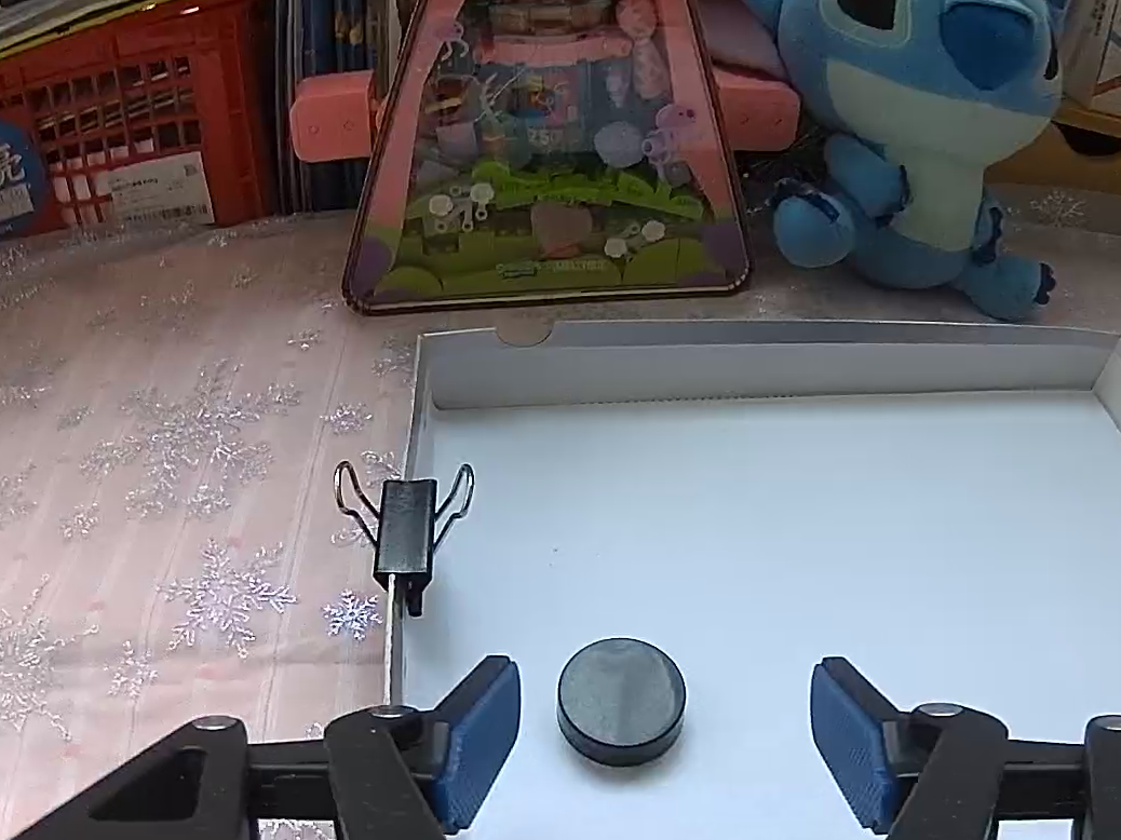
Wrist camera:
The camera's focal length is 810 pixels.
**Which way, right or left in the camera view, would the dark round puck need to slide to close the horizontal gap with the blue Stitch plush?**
right

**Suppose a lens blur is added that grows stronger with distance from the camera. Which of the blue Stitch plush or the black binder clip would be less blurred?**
the black binder clip

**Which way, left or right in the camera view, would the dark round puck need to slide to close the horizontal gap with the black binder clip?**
left

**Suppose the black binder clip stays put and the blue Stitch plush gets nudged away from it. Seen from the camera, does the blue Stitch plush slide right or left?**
right

